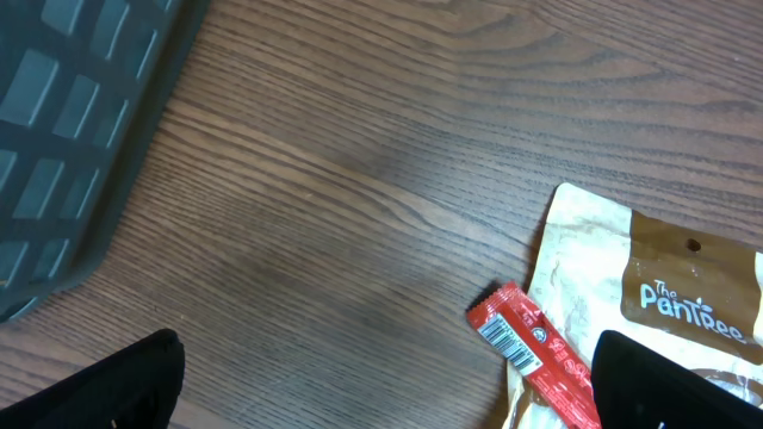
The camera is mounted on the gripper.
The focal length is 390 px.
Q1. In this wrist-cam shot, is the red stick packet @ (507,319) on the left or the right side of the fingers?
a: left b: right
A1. b: right

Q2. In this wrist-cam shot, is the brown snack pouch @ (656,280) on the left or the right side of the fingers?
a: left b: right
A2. b: right

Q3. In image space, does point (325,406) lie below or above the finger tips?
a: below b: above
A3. a: below

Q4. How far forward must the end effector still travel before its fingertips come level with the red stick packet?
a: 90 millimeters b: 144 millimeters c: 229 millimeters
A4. a: 90 millimeters

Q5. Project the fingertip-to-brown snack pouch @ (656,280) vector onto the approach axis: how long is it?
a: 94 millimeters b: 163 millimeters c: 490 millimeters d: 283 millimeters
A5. a: 94 millimeters

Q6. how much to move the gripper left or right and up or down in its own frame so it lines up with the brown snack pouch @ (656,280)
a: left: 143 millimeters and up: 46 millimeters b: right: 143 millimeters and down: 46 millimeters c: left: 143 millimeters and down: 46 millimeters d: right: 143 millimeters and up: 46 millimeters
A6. b: right: 143 millimeters and down: 46 millimeters

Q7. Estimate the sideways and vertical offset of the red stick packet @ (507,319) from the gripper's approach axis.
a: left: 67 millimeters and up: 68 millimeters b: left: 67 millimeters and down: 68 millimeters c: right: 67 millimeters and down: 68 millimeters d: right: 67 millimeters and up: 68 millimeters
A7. c: right: 67 millimeters and down: 68 millimeters

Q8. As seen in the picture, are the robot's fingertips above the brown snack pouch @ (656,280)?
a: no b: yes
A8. a: no

